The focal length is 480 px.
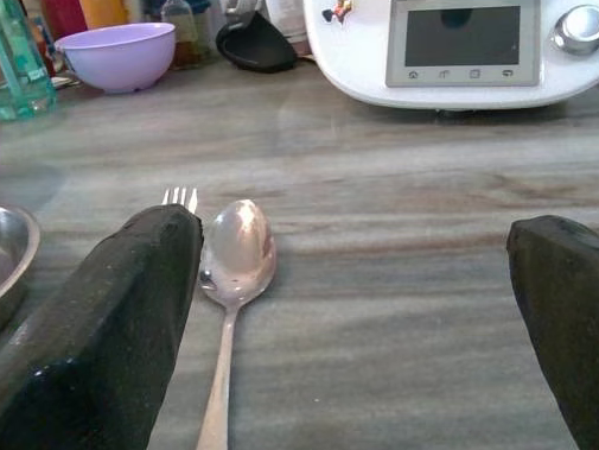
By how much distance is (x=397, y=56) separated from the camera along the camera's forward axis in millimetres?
404

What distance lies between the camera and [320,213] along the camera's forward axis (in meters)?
0.298

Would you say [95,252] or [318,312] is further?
[318,312]

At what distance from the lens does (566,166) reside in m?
0.317

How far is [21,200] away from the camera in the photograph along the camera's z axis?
359 millimetres

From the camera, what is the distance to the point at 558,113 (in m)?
0.394

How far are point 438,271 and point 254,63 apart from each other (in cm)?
44.8

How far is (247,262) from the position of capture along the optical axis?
0.804 feet

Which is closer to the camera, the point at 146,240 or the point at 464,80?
the point at 146,240

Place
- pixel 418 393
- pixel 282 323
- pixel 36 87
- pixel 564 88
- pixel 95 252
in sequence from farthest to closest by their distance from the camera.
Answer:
pixel 36 87, pixel 564 88, pixel 282 323, pixel 418 393, pixel 95 252

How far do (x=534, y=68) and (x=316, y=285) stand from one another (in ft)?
0.899

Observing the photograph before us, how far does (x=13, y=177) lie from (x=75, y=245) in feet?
0.509

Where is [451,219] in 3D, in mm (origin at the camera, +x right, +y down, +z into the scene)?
(88, -3, 278)

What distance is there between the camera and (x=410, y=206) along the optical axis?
29.4cm

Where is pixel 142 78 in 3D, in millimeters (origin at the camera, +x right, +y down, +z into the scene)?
(-187, -175, 576)

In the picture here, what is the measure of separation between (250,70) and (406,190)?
377 mm

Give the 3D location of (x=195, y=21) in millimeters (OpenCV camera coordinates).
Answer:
(-142, -277, 655)

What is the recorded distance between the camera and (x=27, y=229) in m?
0.253

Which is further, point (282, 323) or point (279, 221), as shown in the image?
point (279, 221)

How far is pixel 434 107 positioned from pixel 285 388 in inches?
11.40

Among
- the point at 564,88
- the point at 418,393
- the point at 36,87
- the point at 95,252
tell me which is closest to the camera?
the point at 95,252

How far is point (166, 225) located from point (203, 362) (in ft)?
0.429

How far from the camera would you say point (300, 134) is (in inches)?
16.30
